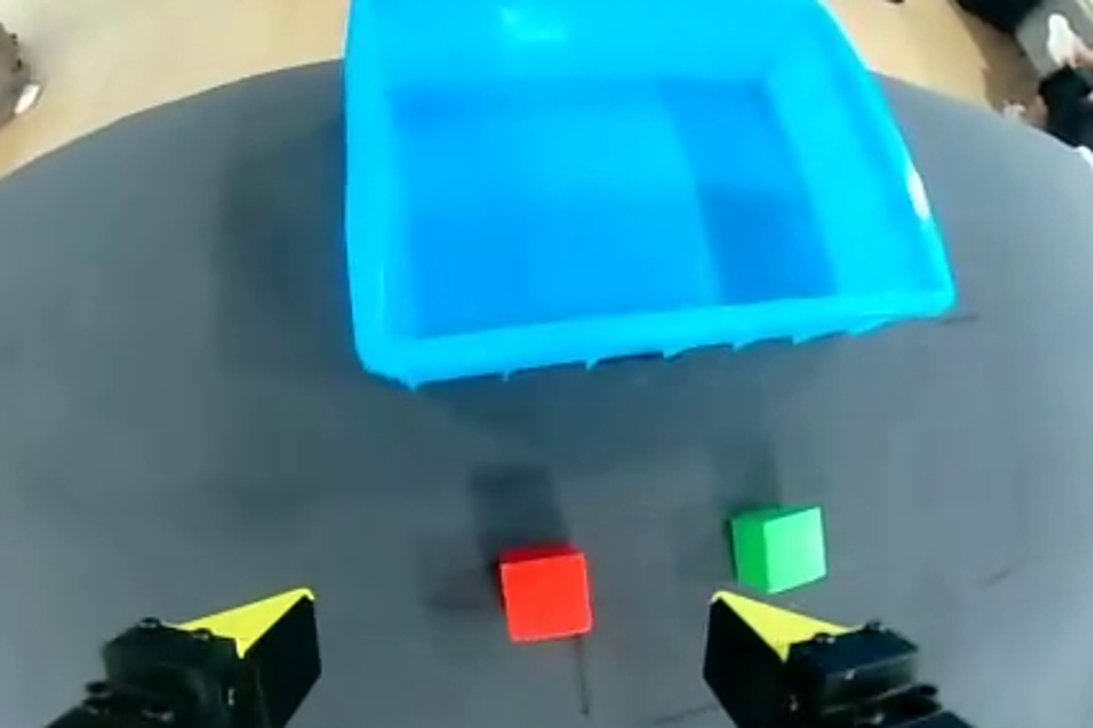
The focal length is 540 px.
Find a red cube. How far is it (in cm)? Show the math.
Location: (549, 592)
Opposite edges: (502, 599), (589, 588)
Apparent size = √((589 - 502)² + (599 - 588)²) = 88 px
True size ≈ 3.1 cm
Depth = focal length × true size / apparent size = 540 × 3.1 / 88 = 19.0 cm
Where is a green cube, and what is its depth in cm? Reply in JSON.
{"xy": [780, 546], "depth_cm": 18.7}
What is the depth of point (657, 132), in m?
0.237
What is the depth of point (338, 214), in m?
0.229
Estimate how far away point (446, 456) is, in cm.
21.5
